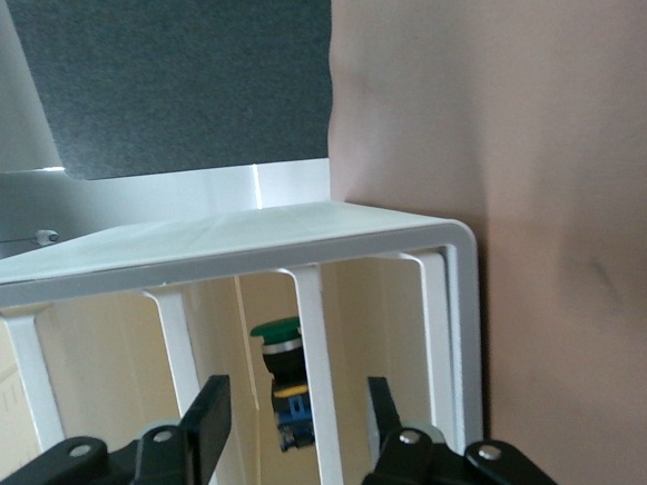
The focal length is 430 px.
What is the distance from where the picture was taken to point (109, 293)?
19.7 centimetres

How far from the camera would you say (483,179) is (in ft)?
0.711

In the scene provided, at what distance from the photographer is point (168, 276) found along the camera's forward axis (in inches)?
7.77

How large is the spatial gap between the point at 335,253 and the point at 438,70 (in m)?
0.131

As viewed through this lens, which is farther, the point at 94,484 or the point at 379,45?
the point at 379,45

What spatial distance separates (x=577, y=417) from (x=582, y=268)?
6.0 centimetres

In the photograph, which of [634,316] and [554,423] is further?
[554,423]

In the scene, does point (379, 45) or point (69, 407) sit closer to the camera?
point (69, 407)

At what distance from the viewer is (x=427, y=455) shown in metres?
0.107

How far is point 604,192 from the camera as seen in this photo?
0.465 ft

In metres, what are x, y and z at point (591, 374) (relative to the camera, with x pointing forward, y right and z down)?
(0.155, 0.098, 0.048)

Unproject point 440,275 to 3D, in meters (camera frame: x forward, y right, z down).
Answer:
(0.225, 0.061, 0.017)

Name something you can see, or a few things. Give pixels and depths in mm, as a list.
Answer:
- green-capped button (283, 363): 264 mm

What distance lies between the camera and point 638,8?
0.123 meters

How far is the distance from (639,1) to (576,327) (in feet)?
0.352

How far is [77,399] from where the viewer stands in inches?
8.69

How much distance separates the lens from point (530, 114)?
17.5 cm

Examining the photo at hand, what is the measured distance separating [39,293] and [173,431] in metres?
0.119
